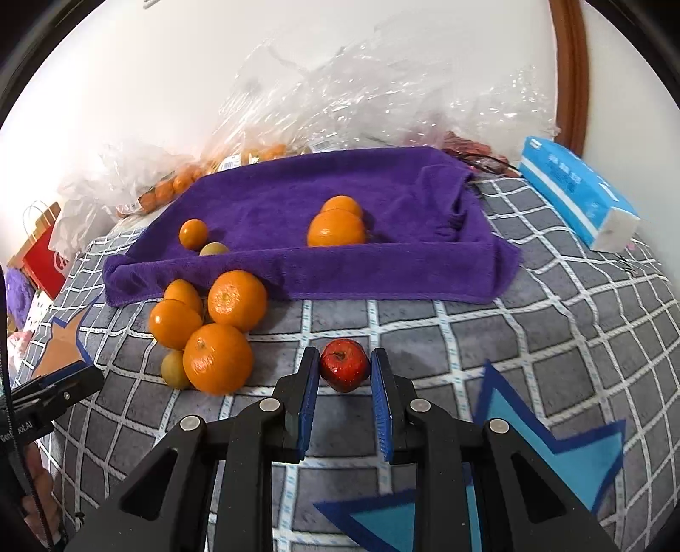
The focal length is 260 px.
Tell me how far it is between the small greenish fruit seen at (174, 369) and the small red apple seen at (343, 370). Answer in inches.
4.1 inches
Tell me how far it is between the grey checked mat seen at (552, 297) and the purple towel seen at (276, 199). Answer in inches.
11.5 inches
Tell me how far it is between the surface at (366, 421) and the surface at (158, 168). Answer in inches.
18.7 inches
